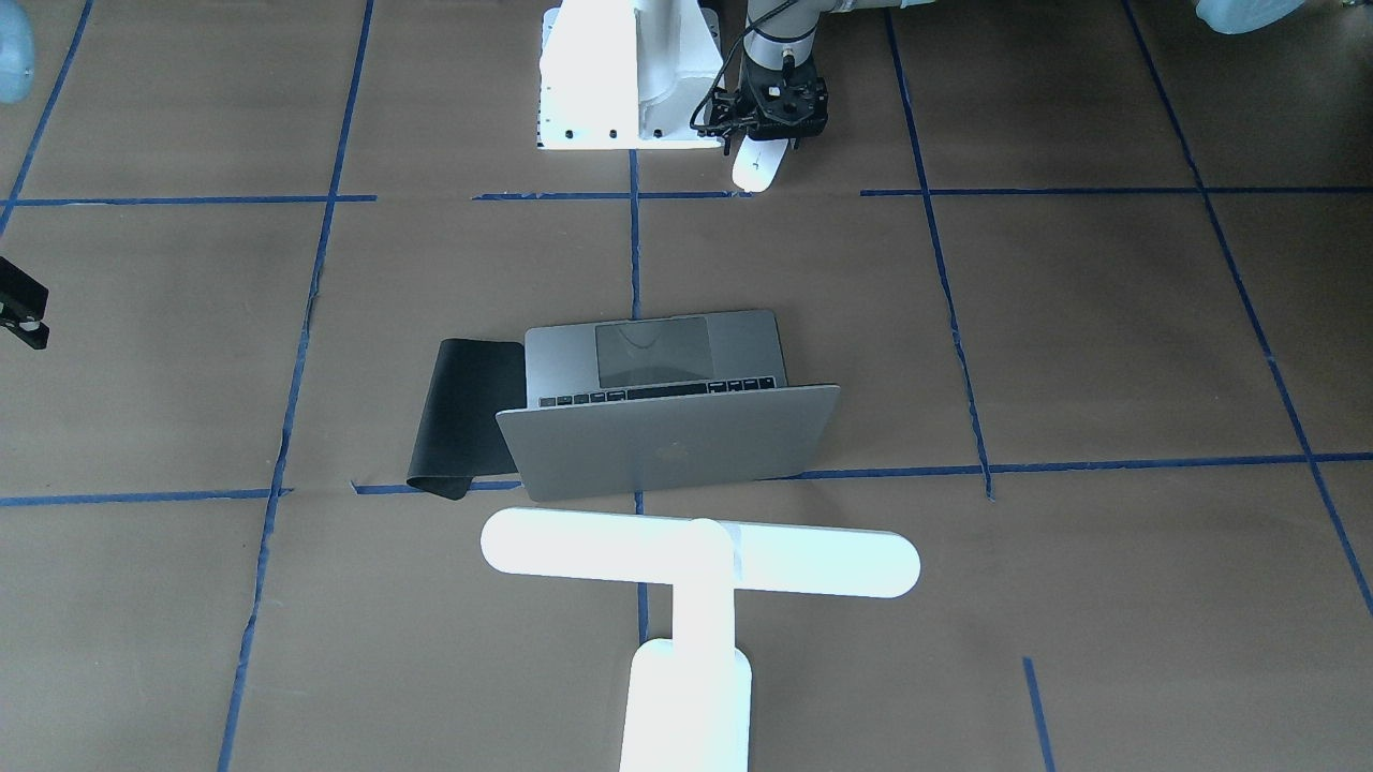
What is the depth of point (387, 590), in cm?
77.7
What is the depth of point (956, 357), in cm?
92.2
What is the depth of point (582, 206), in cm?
98.4
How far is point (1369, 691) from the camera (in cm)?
77.8
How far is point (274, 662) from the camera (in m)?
0.745
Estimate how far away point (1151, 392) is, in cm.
91.1
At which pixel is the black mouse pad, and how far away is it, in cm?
(460, 439), 83.8 cm
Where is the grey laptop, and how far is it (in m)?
(616, 410), 0.651 m
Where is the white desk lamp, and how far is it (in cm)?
(688, 703), 42.3 cm
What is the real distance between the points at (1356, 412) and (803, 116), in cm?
78.4
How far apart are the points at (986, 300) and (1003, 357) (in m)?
0.085
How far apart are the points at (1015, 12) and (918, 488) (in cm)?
83.3
